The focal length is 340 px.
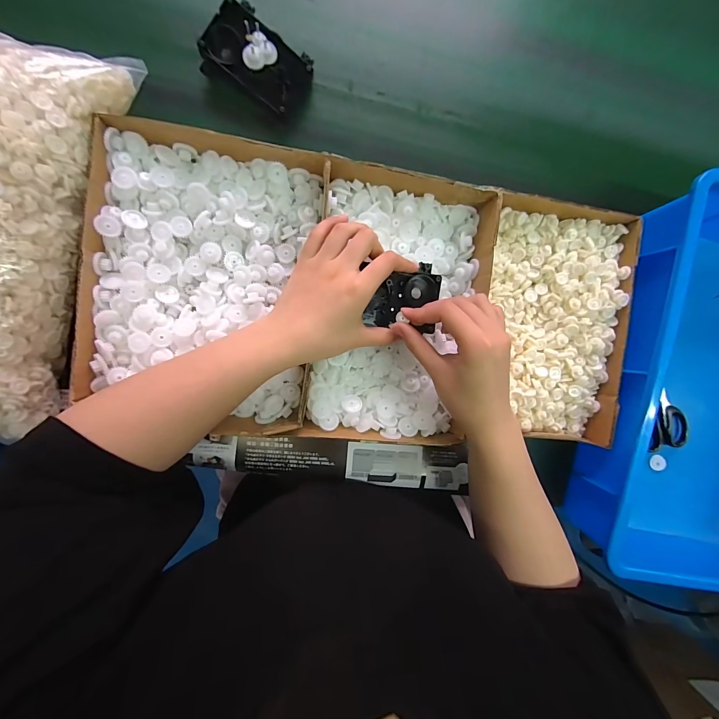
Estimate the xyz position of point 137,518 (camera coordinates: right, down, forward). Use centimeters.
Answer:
(-19.7, 14.1, 30.0)

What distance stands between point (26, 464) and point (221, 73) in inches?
15.16

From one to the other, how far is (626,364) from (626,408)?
0.048 meters

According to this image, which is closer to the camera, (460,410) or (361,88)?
(460,410)

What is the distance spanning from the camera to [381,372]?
0.367 m

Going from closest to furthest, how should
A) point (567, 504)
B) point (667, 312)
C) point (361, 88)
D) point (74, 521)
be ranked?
point (74, 521) < point (667, 312) < point (361, 88) < point (567, 504)

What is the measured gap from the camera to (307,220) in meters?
0.343

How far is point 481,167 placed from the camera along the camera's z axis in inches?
15.55

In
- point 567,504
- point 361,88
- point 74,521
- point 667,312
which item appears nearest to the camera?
point 74,521

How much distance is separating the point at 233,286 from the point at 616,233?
1.359ft

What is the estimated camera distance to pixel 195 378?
26.9 cm

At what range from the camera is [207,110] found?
14.32 inches

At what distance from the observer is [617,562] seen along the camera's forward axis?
336mm

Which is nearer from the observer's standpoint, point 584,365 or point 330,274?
point 330,274

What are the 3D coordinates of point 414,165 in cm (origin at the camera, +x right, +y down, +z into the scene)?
(6.4, -22.7, 39.6)

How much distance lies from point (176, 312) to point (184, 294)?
0.067ft

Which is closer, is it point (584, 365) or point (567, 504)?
point (584, 365)

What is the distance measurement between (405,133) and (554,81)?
0.206 m

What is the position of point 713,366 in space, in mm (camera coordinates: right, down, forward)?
(472, 10, 451)

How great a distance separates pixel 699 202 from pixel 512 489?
32.5 centimetres

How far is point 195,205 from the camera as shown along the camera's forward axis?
330 millimetres

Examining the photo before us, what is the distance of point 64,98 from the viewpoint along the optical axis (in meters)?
0.268

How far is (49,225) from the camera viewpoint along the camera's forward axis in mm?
275
